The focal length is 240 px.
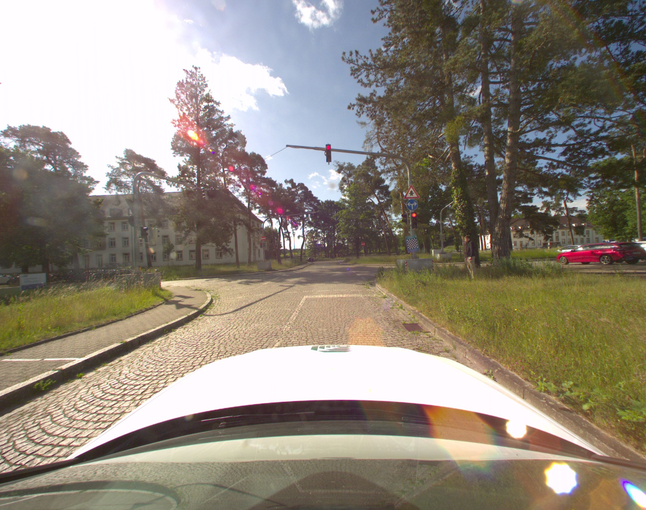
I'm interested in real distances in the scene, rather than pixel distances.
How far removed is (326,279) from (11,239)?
27.5 meters

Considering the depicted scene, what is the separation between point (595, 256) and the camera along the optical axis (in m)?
16.1

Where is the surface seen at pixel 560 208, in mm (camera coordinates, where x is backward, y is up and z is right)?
(-71101, 13247, 68613)

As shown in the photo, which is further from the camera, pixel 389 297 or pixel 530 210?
pixel 530 210

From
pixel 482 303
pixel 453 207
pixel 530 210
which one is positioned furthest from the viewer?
pixel 530 210

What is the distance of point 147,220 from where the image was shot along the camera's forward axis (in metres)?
53.1

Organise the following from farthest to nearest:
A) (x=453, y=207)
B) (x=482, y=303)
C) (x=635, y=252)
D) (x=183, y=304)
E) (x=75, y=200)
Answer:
1. (x=75, y=200)
2. (x=635, y=252)
3. (x=453, y=207)
4. (x=183, y=304)
5. (x=482, y=303)

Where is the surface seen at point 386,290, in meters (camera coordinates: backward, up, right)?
(-9.21, -1.41, 2.24)

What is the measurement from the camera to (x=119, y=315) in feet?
22.3

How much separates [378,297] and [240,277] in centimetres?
1616

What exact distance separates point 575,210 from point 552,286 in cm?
9083

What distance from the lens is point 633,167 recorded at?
11.0 m

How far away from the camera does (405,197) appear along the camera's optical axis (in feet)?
41.3

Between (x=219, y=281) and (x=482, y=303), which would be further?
(x=219, y=281)

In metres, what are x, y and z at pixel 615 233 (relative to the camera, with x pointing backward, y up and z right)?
(-74.10, 6.08, 88.21)

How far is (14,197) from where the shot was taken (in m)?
23.0

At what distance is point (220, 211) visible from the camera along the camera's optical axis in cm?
3178

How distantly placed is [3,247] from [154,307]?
26564mm

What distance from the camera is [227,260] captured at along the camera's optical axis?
52941 mm

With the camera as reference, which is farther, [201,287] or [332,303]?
[201,287]

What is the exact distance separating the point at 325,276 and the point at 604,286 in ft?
44.7

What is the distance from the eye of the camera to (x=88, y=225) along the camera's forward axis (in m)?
25.2

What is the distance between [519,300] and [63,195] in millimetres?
36962
